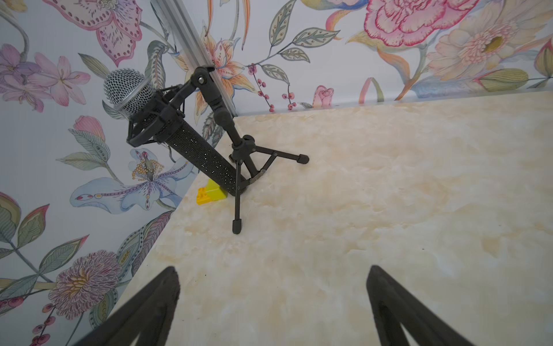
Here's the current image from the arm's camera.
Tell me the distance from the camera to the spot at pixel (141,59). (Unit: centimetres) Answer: From the lens, the spot at pixel (141,59) is about 37.3 centimeters away.
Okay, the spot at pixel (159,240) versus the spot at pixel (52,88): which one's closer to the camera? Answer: Measured from the camera, the closer of the spot at pixel (159,240) and the spot at pixel (52,88) is the spot at pixel (52,88).
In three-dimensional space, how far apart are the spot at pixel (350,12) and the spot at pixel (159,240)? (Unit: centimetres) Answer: From the spot at pixel (350,12) to the spot at pixel (159,240) it is 50.9 centimeters.
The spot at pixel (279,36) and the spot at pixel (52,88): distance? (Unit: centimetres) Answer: Going straight from the spot at pixel (279,36) to the spot at pixel (52,88) covers 37.6 centimeters.
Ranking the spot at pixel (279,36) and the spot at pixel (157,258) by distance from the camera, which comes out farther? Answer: For the spot at pixel (279,36) versus the spot at pixel (157,258), the deeper object is the spot at pixel (279,36).
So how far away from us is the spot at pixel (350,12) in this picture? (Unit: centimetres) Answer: From the viewpoint of this photo, the spot at pixel (350,12) is 33.5 centimeters away.
